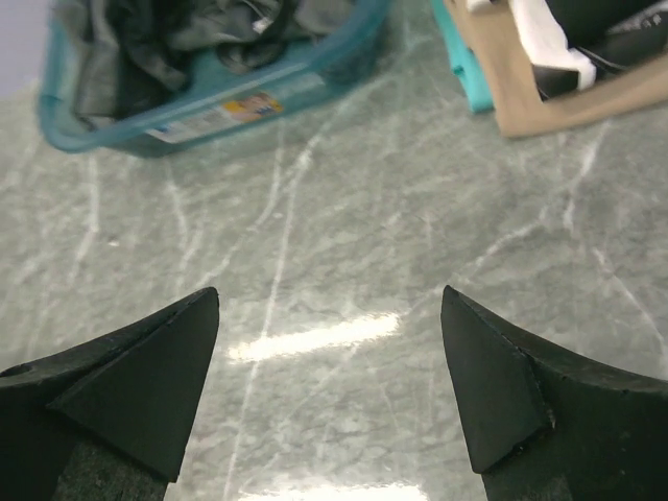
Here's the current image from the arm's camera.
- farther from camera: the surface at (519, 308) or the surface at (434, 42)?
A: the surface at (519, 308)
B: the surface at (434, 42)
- B: the surface at (434, 42)
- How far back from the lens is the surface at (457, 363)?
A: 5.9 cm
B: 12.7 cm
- B: 12.7 cm
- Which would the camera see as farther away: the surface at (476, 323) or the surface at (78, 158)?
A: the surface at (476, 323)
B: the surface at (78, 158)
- B: the surface at (78, 158)
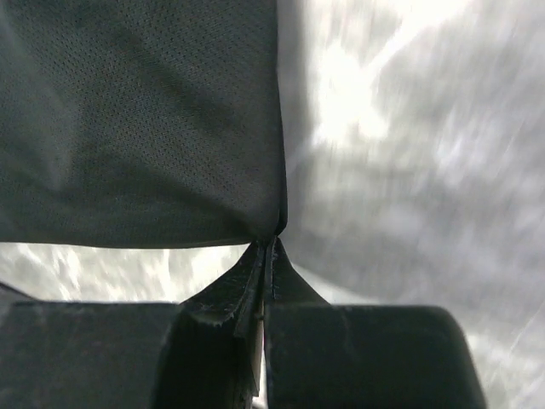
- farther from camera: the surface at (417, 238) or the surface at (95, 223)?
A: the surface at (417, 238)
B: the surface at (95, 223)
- B: the surface at (95, 223)
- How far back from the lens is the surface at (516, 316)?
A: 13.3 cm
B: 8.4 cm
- A: 13.3 cm
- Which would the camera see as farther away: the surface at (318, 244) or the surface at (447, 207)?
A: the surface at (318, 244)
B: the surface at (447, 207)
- A: the surface at (318, 244)
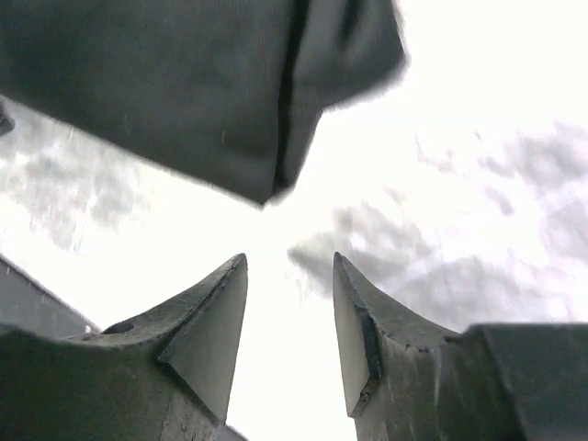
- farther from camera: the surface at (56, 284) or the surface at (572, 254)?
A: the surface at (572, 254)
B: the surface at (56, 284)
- B: the surface at (56, 284)
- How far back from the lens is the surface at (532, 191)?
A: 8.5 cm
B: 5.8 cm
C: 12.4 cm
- C: 12.4 cm
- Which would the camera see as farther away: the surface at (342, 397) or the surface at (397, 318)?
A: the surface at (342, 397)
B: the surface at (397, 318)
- A: the surface at (342, 397)
